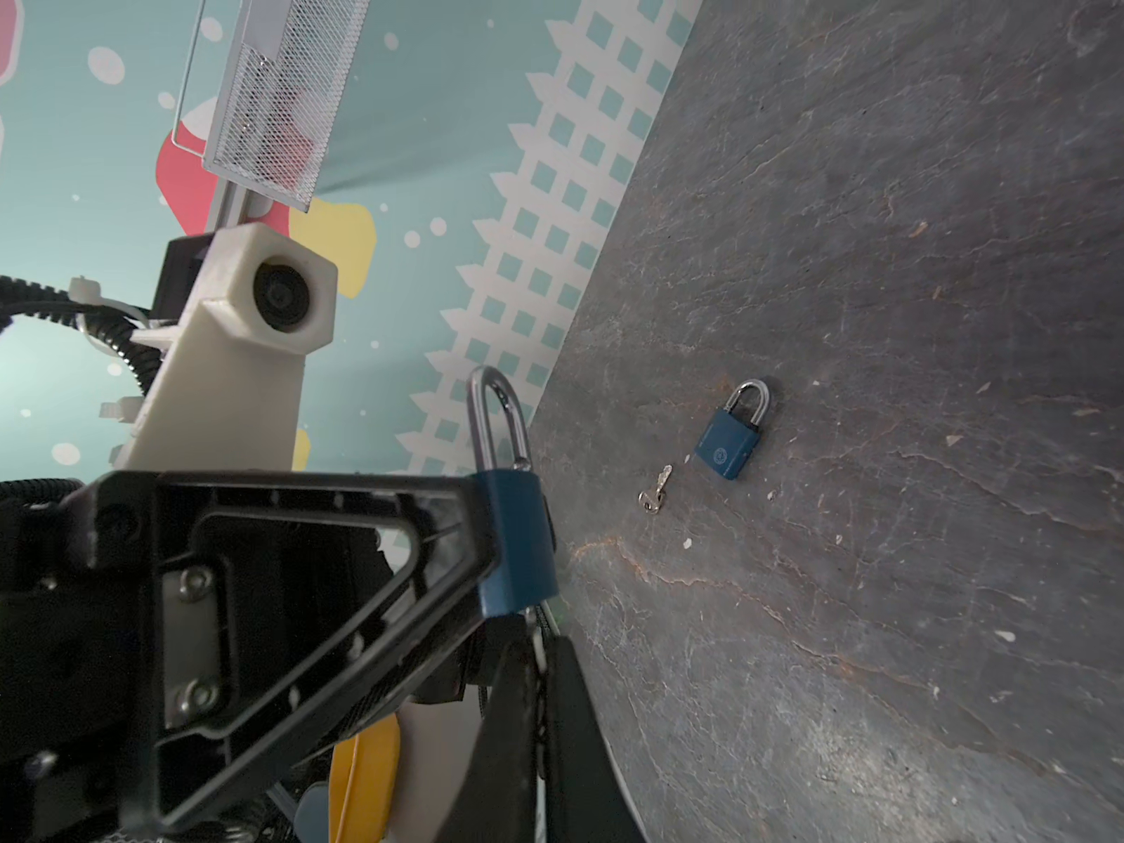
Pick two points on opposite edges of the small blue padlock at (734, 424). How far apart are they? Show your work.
True size ≈ 3.4 cm
Edge pixels: (715, 412), (758, 439)
Apparent size = √((758 − 715)² + (439 − 412)²) = 51 px
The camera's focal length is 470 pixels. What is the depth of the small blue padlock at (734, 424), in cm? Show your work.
Distance = focal length × true size ÷ apparent size = 470 × 3.4 ÷ 51 = 31.3 cm
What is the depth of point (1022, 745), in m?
0.170
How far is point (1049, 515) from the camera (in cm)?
18.0
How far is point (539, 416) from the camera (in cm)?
63.6
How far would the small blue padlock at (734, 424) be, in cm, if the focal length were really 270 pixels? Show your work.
Distance = focal length × true size ÷ apparent size = 270 × 3.4 ÷ 51 = 18.0 cm
